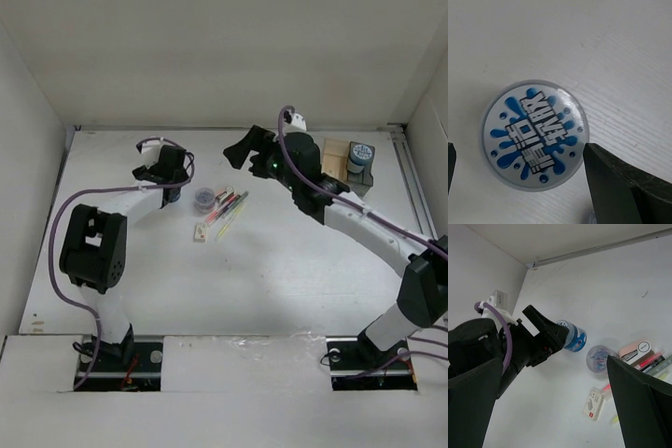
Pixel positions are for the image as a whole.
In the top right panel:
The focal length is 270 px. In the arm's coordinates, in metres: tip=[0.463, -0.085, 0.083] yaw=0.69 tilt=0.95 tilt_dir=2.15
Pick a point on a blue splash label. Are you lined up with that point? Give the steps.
Blue splash label: pixel (534, 135)
Spot straight below the gripper: (518, 148)
Gap right in the image ≈ 0.009 m
Gap up in the image ≈ 0.007 m
Image right, in the arm's axes = (cos(yaw), sin(yaw)) = (cos(0.69), sin(0.69)) = (0.771, 0.637)
Image up, in the arm's axes = (-sin(yaw), cos(yaw)) = (-0.637, 0.771)
Move = gap right * image right + gap up * image up = 0.009 * (0.771, 0.637) + 0.007 * (-0.637, 0.771) = (0.002, 0.011) m
New position = tip + move = (0.463, -0.085) + (0.002, 0.011) = (0.465, -0.074) m
Distance to move = sqrt(0.002^2 + 0.011^2) = 0.011 m
Lined up (within 0.02 m)? 0.011 < 0.02, so yes
